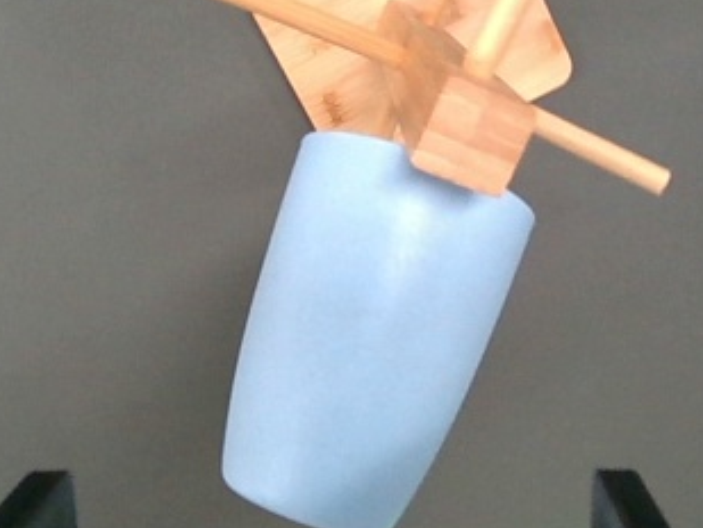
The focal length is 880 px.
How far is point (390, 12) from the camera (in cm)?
49.9
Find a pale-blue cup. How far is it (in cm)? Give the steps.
Location: (392, 265)
Edge pixels: (254, 299), (473, 378)
Size in the image = √((473 - 254)² + (378 - 299)²) = 233 px
Physical size ≈ 6.9 cm
Depth = focal length · physical size / size in the image = 880 · 6.9 / 233 = 26.1 cm
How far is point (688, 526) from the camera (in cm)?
64.6
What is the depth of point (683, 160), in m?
0.577
